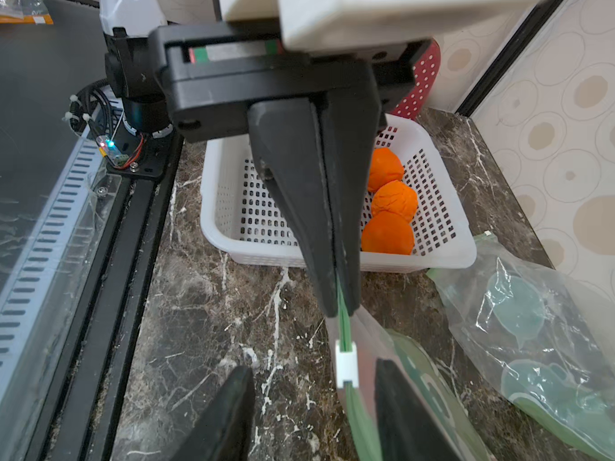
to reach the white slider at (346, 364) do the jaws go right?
yes
